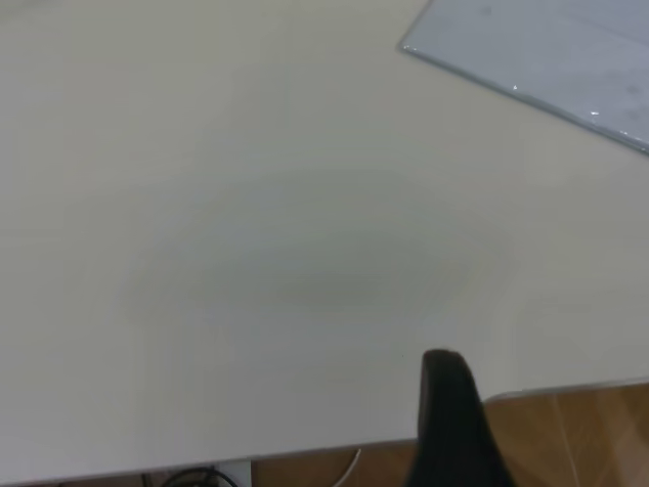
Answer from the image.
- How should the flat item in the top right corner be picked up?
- Gently, by its edge.
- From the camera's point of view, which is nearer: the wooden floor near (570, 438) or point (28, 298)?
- point (28, 298)
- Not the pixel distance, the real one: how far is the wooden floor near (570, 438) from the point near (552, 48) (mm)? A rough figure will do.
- 980 mm
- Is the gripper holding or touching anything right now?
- It doesn't appear to be holding anything.
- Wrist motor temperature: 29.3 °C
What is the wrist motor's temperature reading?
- 29.3 °C
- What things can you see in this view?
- A white tabletop, a flat grey item with a shiny clear edge, a brown floor, some cables and a dark gripper finger.
